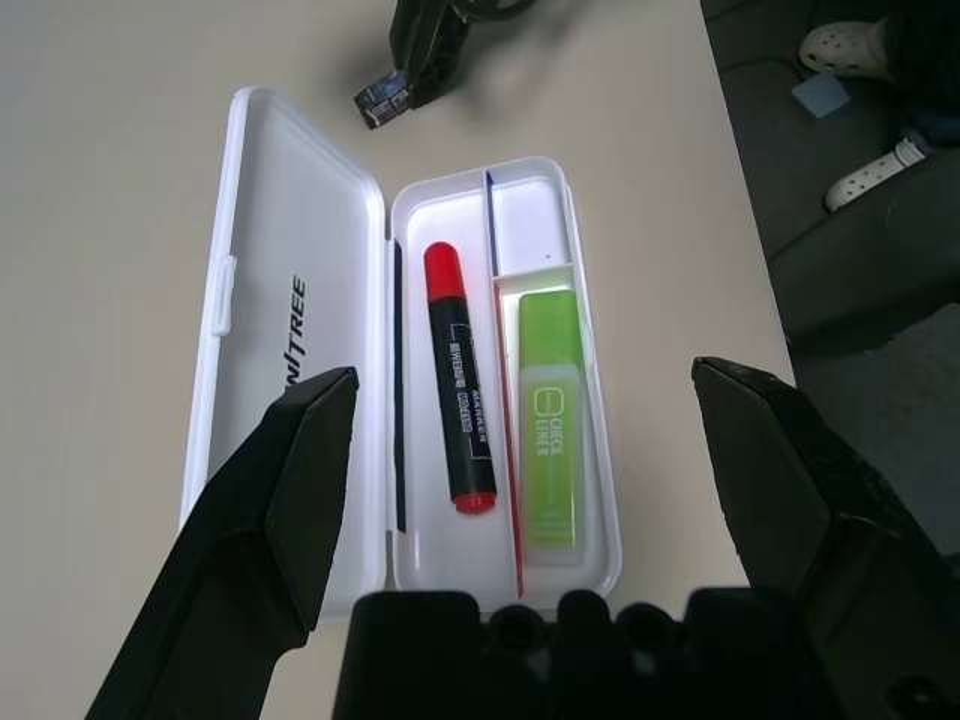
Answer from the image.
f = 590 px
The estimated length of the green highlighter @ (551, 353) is 11.0 cm.
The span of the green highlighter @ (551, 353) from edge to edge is 2.4 cm.
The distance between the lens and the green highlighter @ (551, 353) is 24.2 cm.
